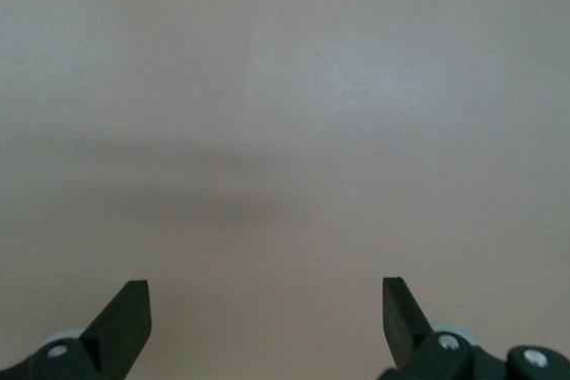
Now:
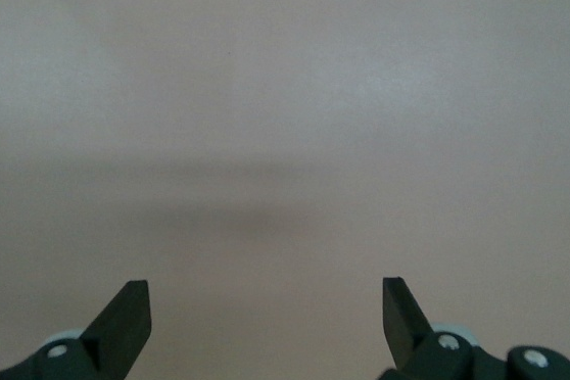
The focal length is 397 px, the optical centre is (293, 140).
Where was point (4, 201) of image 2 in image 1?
[0, 175]
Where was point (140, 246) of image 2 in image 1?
[139, 230]
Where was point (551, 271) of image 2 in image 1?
[538, 280]
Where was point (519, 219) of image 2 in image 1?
[513, 228]
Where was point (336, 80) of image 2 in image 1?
[350, 79]
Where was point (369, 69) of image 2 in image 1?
[383, 72]
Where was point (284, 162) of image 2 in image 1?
[291, 157]
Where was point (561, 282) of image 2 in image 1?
[547, 291]
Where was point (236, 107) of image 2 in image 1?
[248, 98]
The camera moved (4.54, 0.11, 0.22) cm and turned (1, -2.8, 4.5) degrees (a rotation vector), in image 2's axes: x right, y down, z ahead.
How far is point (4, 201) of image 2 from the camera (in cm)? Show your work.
Match in image 1: (0, 175)
Lens distortion: small
Corrected for the turn = (0, 175) rotated by (-1, 2.8, -4.5) degrees = (32, 202)
Parallax in x = 32 − 4 = 28 px
Pixels from centre = 32 − 293 = -261 px
Depth = (focal length × move right − pixels from centre × move ahead) ÷ parallax = (397 × 4.54 − (-261) × 0.22) ÷ 28 = (1802.38 − (-57.42)) ÷ 28 = 1859.8 ÷ 28 = 66.4 cm
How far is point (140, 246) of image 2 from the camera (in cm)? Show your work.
Match in image 1: (139, 230)
Lens distortion: small
Corrected for the turn = (139, 230) rotated by (-1, 2.8, -4.5) degrees = (168, 247)
Parallax in x = 168 − 140 = 28 px
Pixels from centre = 168 − 293 = -125 px
Depth = (focal length × move right − pixels from centre × move ahead) ÷ parallax = (397 × 4.54 − (-125) × 0.22) ÷ 28 = (1802.38 − (-27.5)) ÷ 28 = 1829.88 ÷ 28 = 65.4 cm
